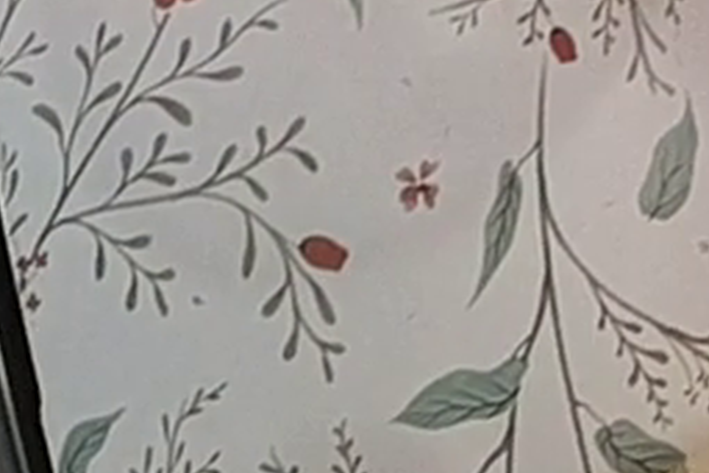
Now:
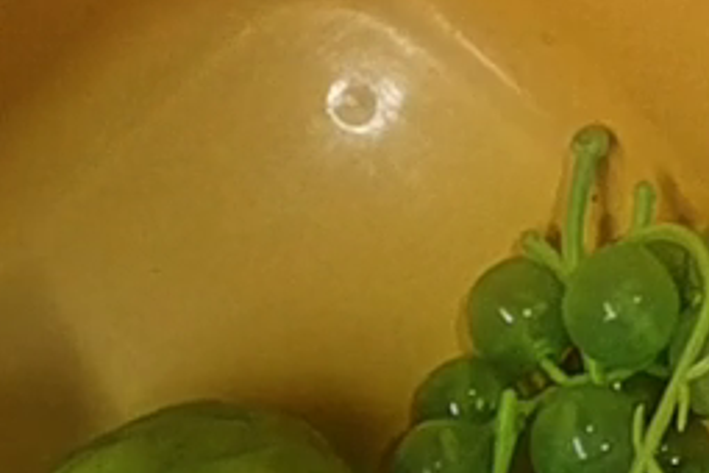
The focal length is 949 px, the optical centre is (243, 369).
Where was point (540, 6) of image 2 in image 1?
out of view
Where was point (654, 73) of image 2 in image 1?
out of view
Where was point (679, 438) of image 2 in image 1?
out of view
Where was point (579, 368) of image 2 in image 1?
out of view
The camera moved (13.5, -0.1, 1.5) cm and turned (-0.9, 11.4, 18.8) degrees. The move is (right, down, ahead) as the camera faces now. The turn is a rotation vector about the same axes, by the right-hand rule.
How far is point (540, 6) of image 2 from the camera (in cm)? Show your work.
Match in image 1: out of view, so can't triangulate
Estimated depth ≈ 14.6 cm
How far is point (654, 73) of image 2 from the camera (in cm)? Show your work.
Match in image 1: out of view, so can't triangulate
Estimated depth ≈ 13.5 cm
